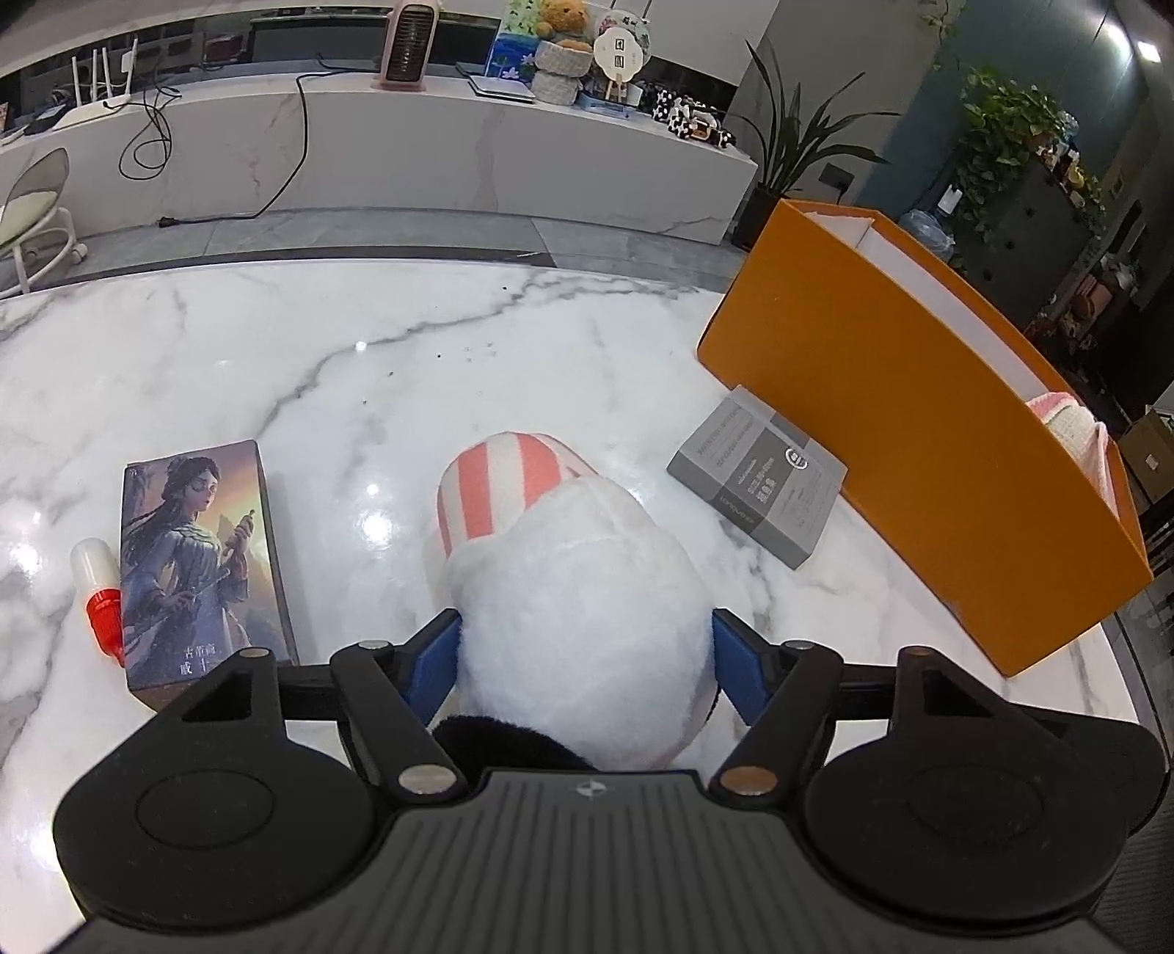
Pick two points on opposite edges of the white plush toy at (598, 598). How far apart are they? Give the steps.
Real span ≈ 6.0 cm
Edges: (461, 614), (705, 587)
Apparent span = sqrt((705 - 461)^2 + (614 - 587)^2) = 245 px
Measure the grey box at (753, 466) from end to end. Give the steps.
Real span ≈ 8.1 cm
Edges: (701, 425), (825, 522)
Apparent span = sqrt((825 - 701)^2 + (522 - 425)^2) = 157 px
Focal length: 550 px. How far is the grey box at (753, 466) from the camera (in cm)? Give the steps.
Depth = focal length * real span / apparent span = 550 * 8.1 / 157 = 28.4 cm
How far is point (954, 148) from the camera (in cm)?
167.4
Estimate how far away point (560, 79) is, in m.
1.083
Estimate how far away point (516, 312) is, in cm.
31.2
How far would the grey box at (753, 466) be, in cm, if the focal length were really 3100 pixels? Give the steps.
Depth = focal length * real span / apparent span = 3100 * 8.1 / 157 = 159.9 cm
